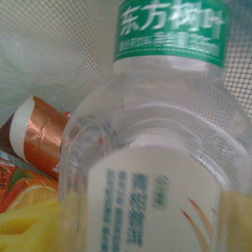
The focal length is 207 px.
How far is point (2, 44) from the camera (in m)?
0.134
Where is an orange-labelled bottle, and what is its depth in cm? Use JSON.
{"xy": [0, 184], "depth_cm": 13.5}
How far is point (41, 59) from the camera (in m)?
0.158
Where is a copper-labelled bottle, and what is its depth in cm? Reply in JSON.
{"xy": [39, 136], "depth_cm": 17.5}
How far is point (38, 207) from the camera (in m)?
0.076
